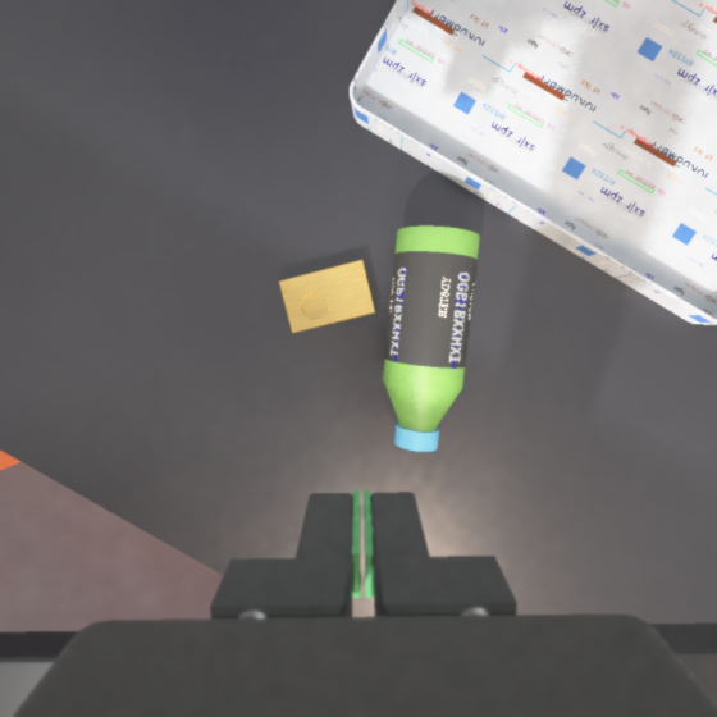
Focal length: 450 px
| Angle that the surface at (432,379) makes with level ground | 8 degrees |
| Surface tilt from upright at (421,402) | 63 degrees |
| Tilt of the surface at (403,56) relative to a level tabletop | 0 degrees |
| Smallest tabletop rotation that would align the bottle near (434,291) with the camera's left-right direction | 85 degrees |
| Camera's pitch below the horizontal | 83 degrees |
